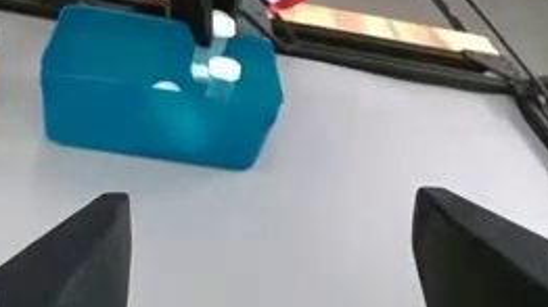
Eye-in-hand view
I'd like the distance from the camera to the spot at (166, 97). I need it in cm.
48.9 centimetres
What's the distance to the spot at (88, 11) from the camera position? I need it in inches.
22.0 inches
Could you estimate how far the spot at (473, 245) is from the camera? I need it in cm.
9.3 centimetres
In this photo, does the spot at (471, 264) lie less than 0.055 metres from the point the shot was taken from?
no
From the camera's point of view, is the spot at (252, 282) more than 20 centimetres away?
yes
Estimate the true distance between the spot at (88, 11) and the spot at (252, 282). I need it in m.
0.272 metres
